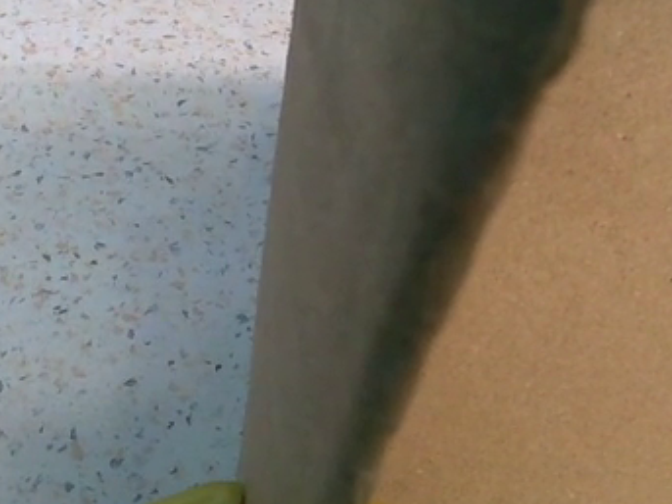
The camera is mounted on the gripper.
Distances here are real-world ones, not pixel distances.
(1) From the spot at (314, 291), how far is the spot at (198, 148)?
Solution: Estimated: 22.4 cm.
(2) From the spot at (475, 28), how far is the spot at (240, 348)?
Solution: Estimated: 19.4 cm.
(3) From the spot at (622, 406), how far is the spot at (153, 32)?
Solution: Estimated: 24.4 cm.
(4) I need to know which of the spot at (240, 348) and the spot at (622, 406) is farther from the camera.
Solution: Probably the spot at (240, 348).
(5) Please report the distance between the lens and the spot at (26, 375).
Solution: Close to 20.6 cm.
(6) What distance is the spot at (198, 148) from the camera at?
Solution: It's about 27.3 cm away.
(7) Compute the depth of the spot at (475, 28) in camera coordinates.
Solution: Close to 3.9 cm.
